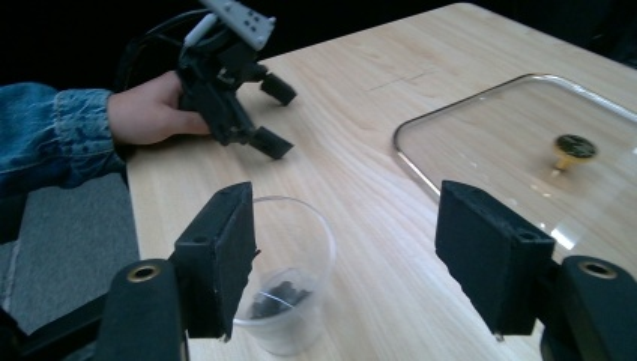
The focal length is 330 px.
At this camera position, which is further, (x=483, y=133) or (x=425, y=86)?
(x=425, y=86)

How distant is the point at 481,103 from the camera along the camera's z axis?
0.379 metres

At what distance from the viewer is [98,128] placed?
303 millimetres

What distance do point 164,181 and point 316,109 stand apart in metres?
0.187

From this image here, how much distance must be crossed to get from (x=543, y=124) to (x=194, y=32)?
36.2cm

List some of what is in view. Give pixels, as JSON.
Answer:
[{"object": "cup", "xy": [290, 291]}]

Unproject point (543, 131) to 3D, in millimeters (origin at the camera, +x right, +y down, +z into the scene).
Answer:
(237, -53, 340)

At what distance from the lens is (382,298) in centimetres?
23.4

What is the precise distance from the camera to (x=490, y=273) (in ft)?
0.252

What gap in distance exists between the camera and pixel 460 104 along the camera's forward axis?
380mm

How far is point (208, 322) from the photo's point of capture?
0.236ft

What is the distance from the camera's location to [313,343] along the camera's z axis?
0.218 m

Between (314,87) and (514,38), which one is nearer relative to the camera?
(314,87)

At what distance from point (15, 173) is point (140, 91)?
129 mm

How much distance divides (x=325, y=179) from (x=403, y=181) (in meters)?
0.074

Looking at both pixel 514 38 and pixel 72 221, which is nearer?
pixel 514 38

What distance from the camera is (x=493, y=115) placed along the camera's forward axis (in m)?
0.364

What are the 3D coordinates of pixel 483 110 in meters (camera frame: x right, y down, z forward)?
(0.189, -0.081, 0.370)
